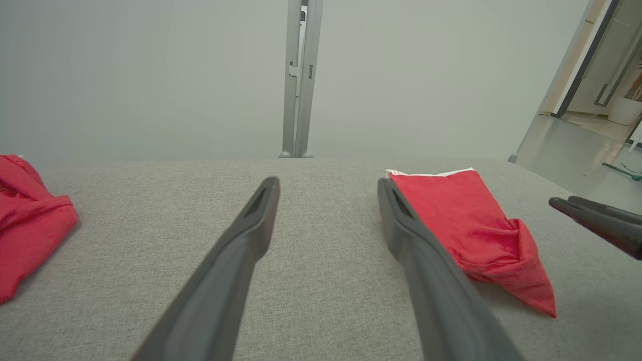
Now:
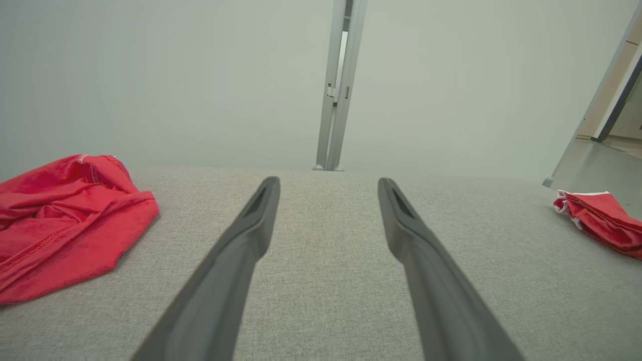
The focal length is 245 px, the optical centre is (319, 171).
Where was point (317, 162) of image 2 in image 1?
[283, 148]
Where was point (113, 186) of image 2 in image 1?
[17, 193]
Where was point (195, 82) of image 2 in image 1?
[135, 63]
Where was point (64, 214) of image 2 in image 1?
out of view
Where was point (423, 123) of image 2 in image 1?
[392, 102]
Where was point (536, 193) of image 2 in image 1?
[504, 171]
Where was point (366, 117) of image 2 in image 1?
[332, 98]
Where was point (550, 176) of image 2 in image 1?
[516, 152]
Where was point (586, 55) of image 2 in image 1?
[549, 30]
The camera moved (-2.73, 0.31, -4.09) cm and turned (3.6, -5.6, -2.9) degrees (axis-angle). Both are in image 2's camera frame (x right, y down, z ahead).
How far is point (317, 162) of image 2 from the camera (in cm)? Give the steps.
Match in image 1: (283, 148)
Lens distortion: small
With the camera's turn undone = (283, 148) rotated by (-3.6, 5.6, 2.9) degrees = (308, 162)
Disparity in x = 308 - 317 = -9 px, too small to triangulate
Depth by eye ≈ 81.7 cm
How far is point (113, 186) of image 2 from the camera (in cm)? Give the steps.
Match in image 1: (17, 193)
Lens distortion: too large to triangulate
Depth by eye ≈ 29.5 cm
